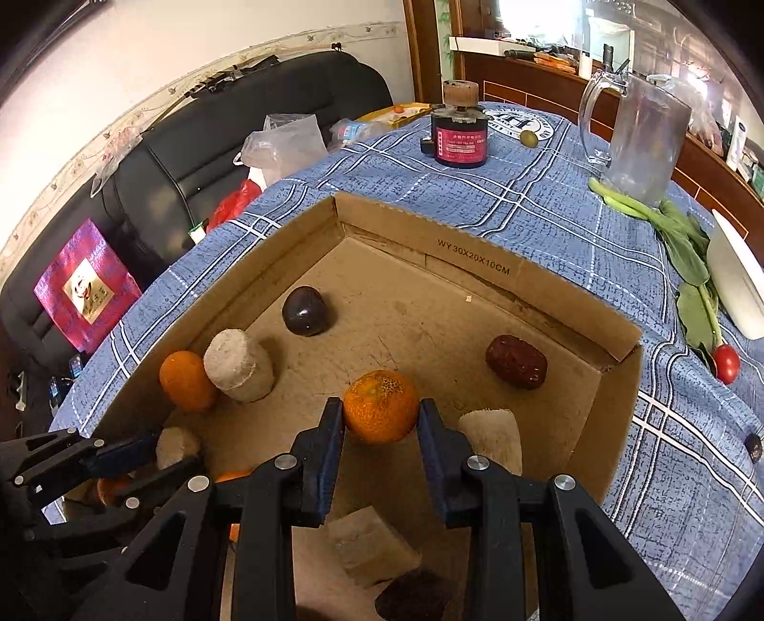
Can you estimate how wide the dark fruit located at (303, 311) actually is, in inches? Just about 1.0 in.
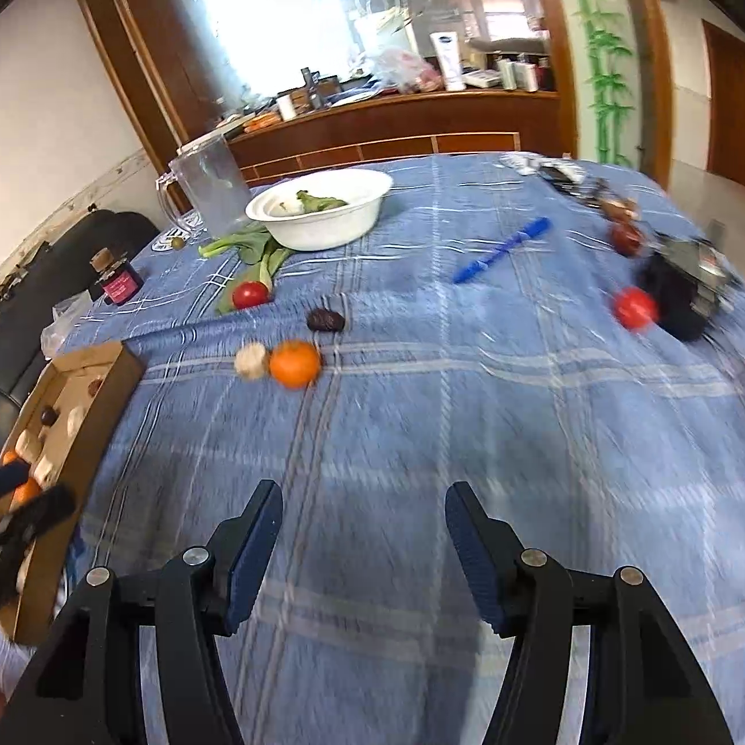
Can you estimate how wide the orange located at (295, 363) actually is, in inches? Just about 1.3 in.
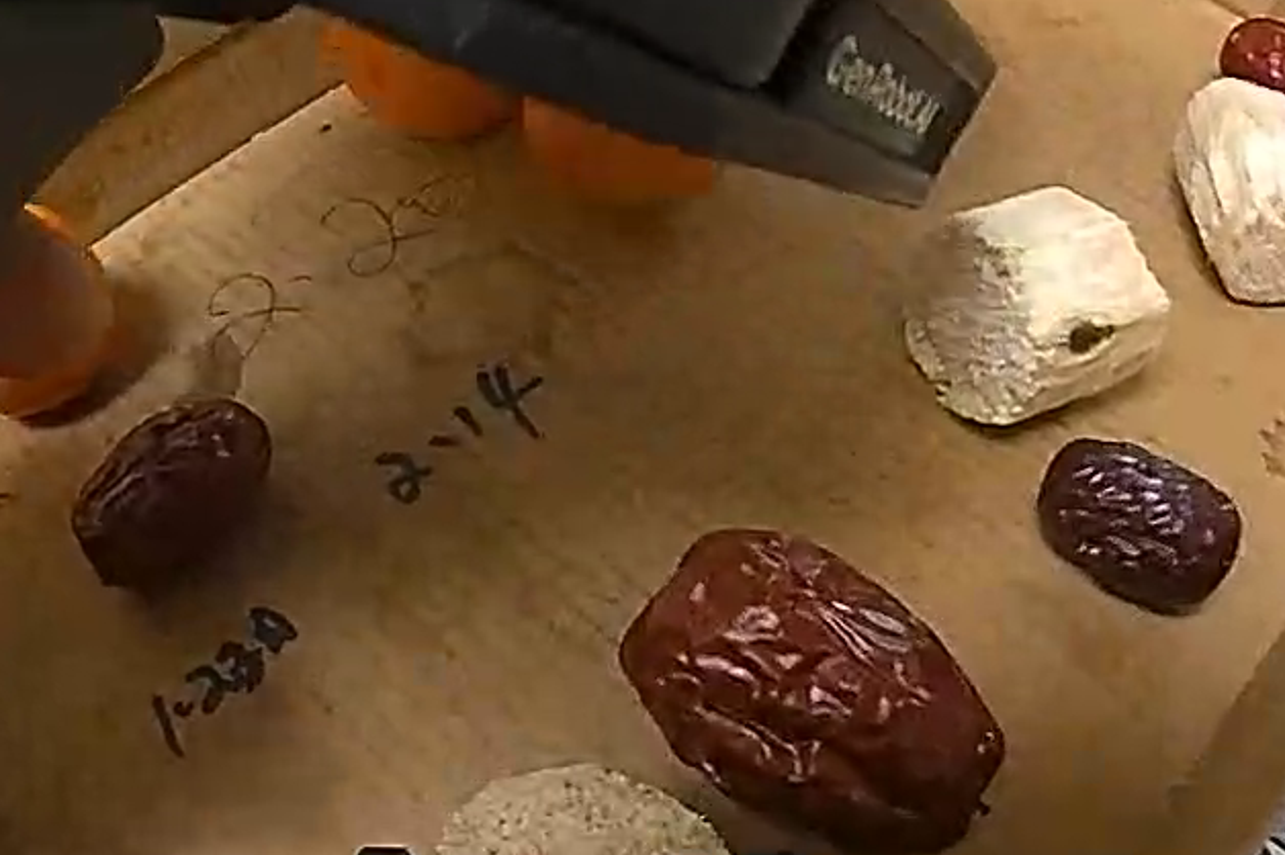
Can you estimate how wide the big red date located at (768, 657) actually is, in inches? Just about 1.1 in.
